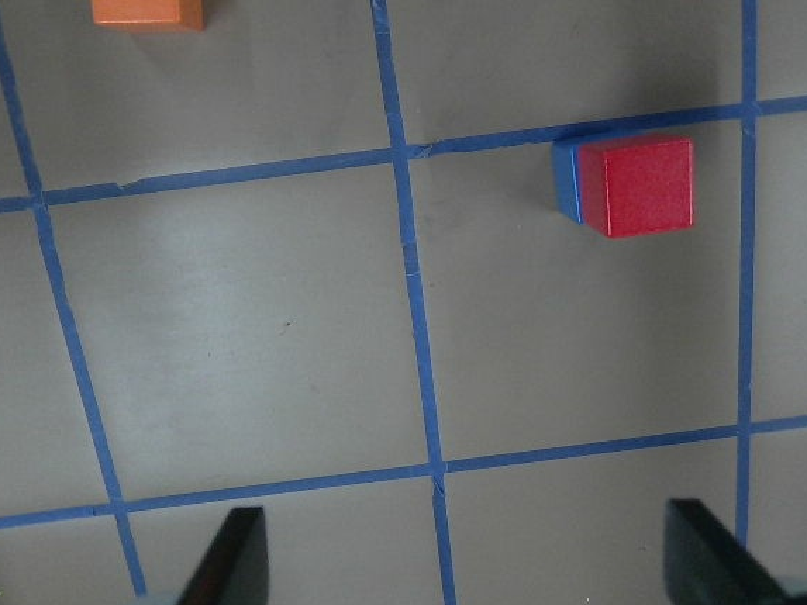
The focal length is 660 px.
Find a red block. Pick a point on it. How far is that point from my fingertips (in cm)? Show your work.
Where the fingertips would meet: at (460, 517), depth ≈ 16.0 cm
Red block: at (637, 182), depth ≈ 35.3 cm
Forward = object depth - fingertip depth = 35.3 - 16.0 = 19.3 cm
Right of the fingertips ≈ 10.9 cm
Down from the fingertips ≈ -11.1 cm
Total distance = sqrt(forward^2 + right^2 + down^2) = sqrt(19.3^2 + 10.9^2 + (-11.1)^2) = 24.8 cm
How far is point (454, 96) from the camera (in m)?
0.433
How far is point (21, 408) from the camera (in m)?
0.481
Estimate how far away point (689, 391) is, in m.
0.496
